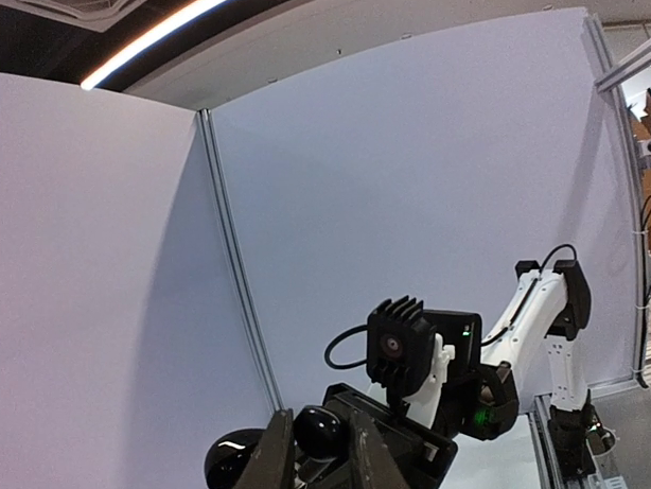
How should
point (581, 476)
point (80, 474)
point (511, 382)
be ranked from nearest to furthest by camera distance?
point (511, 382) < point (80, 474) < point (581, 476)

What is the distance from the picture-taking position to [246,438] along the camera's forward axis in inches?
5.82

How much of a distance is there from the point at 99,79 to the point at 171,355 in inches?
104.73

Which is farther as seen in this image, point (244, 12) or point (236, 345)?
point (244, 12)

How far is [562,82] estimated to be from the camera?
2.093ft

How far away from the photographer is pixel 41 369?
1.401ft

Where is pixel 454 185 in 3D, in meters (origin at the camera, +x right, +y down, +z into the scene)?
(0.289, -0.133, 0.769)

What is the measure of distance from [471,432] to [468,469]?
0.476 m

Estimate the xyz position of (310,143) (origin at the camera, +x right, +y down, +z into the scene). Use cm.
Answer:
(-3.8, -24.9, 87.2)

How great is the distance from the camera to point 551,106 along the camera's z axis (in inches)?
25.93

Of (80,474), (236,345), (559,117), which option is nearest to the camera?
(80,474)

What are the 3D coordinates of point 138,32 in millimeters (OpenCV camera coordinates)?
(-1389, -1577, 2119)

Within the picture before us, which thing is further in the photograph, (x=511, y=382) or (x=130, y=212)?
(x=130, y=212)

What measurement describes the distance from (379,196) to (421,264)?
187 millimetres

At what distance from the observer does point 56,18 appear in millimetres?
1438

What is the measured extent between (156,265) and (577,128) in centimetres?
98.3

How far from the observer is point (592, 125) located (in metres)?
0.631

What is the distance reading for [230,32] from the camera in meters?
2.549

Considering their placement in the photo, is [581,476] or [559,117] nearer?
[581,476]

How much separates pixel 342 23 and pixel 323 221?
2.059m

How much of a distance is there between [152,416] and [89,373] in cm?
17.1

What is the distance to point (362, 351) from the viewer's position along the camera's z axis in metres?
0.910

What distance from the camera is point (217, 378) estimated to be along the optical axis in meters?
0.834
